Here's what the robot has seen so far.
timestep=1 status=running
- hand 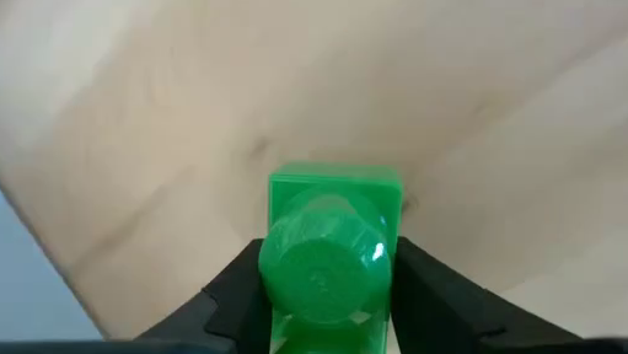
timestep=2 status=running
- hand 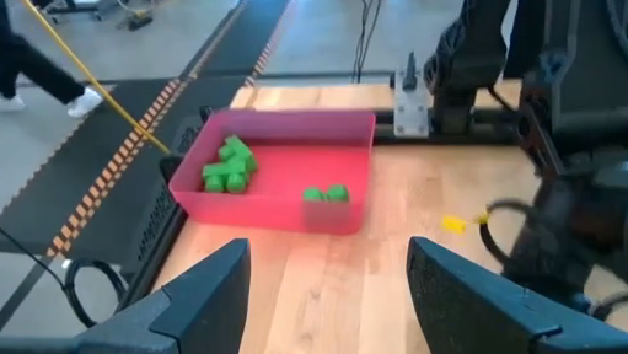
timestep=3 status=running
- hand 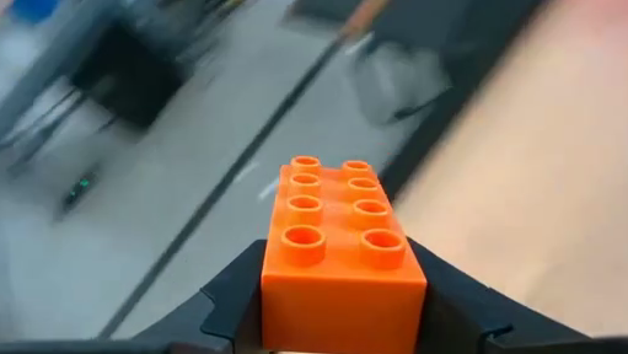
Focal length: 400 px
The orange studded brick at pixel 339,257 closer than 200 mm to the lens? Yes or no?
Yes

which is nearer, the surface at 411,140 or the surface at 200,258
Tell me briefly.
Going with the surface at 411,140.

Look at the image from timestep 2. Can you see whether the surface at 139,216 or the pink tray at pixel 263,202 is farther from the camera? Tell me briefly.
the surface at 139,216

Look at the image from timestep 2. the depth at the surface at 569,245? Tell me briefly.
Approximately 294 mm.

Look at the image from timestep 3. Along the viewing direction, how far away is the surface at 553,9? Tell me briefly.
About 344 mm from the camera.

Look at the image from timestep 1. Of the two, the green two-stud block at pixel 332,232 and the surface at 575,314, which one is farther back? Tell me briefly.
The surface at 575,314, it's more distant.

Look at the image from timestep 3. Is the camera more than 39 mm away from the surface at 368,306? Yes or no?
Yes

